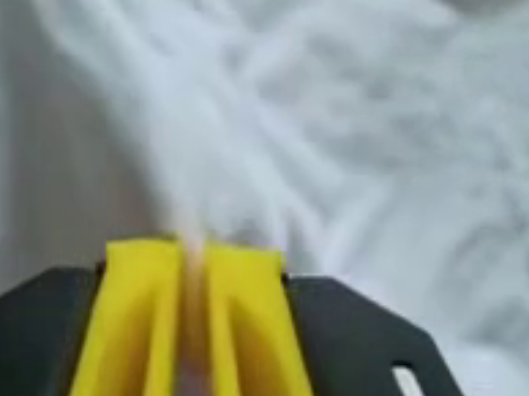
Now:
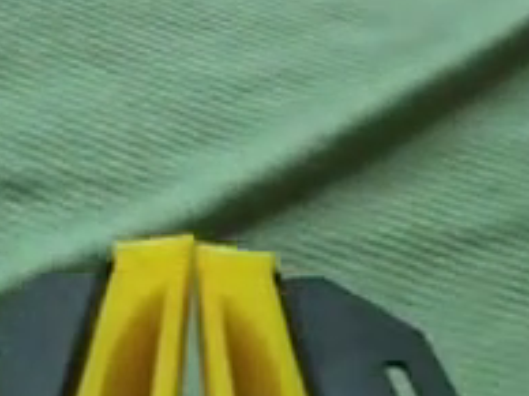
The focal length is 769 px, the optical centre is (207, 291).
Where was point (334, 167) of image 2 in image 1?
out of view
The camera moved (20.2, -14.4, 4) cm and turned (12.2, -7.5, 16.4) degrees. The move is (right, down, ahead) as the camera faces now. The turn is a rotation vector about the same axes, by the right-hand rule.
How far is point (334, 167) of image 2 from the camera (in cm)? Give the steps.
In image 1: out of view, so can't triangulate
Estimated depth ≈ 41.4 cm
